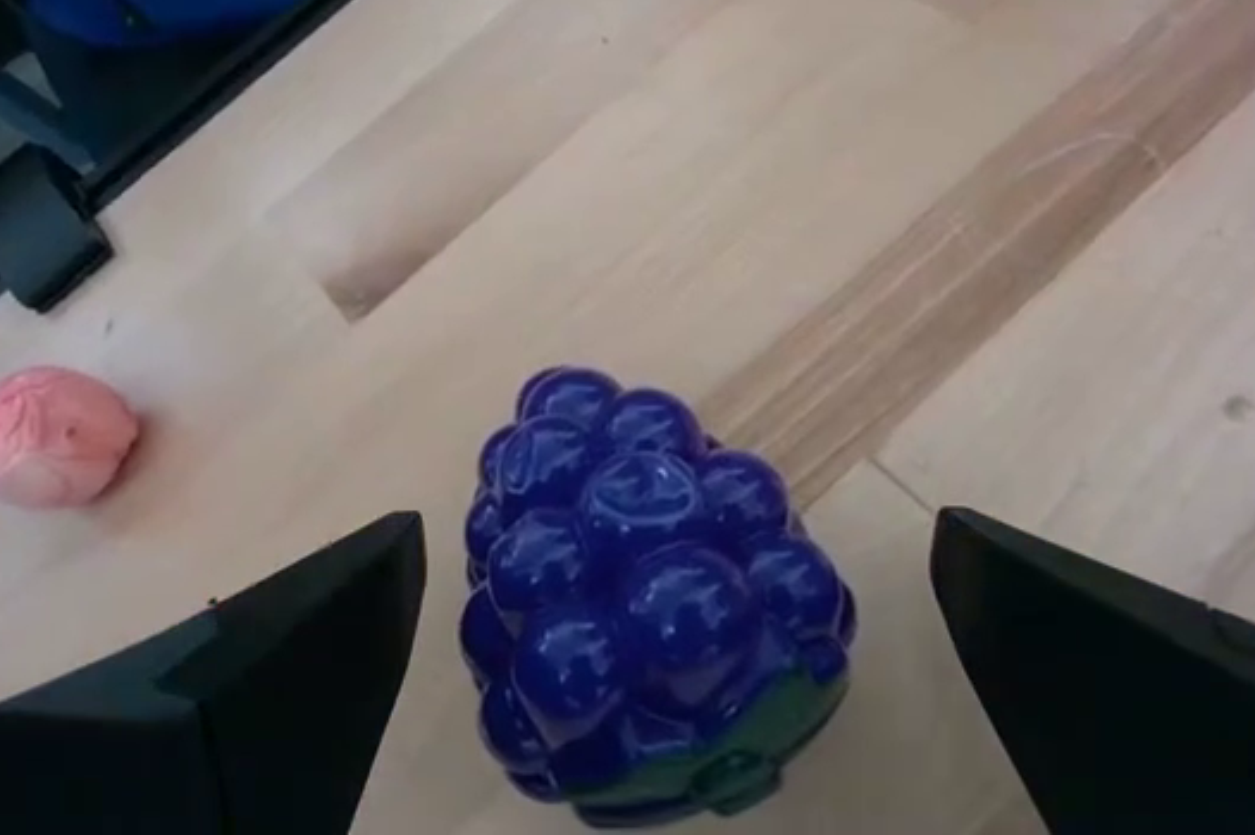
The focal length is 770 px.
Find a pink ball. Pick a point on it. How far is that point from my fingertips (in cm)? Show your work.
Where the fingertips would meet: at (676, 540), depth ~ 10.9 cm
Pink ball: at (51, 425), depth ~ 15.0 cm
Forward = object depth - fingertip depth = 15.0 - 10.9 = 4.1 cm
Right of the fingertips ~ -11.9 cm
Down from the fingertips ~ -1.5 cm
Straight-line distance = sqrt(forward**2 + right**2 + down**2) = sqrt(4.1**2 + (-11.9)**2 + (-1.5)**2) = 12.7 cm
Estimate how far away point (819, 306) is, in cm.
13.5
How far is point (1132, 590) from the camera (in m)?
0.077
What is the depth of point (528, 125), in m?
0.170
